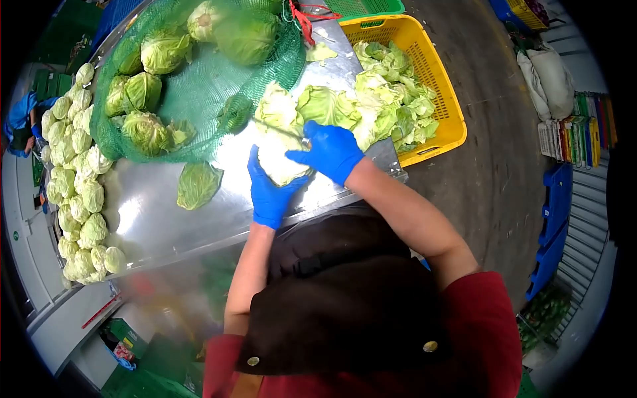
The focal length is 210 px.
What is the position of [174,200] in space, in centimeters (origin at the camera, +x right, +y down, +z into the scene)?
(-40.6, 1.8, 51.0)

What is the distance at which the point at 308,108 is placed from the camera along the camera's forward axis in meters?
0.453

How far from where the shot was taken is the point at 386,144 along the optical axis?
471mm

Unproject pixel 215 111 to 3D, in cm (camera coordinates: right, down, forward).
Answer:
(-25.0, -21.8, 45.9)

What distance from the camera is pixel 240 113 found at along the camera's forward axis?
1.397 feet

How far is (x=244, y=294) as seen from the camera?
32.8 centimetres

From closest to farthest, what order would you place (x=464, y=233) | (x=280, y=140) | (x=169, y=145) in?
1. (x=280, y=140)
2. (x=169, y=145)
3. (x=464, y=233)

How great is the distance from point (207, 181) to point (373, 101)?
0.432m

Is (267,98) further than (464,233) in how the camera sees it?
No

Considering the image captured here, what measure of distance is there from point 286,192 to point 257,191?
55 millimetres

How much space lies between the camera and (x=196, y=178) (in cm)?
45.5

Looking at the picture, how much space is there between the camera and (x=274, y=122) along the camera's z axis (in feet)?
1.418

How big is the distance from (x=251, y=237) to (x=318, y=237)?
132 mm

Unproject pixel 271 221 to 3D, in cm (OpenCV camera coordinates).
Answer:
(-7.5, 5.0, 37.5)

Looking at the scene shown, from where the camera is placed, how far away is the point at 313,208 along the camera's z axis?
19.13 inches

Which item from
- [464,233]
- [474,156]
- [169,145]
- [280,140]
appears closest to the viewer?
[280,140]

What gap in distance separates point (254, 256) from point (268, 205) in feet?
0.333

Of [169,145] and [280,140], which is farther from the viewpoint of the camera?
[169,145]

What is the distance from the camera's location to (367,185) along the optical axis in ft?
0.990

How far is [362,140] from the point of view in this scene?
43.3cm

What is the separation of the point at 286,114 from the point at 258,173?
0.141 metres

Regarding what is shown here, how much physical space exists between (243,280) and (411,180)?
4.157 feet
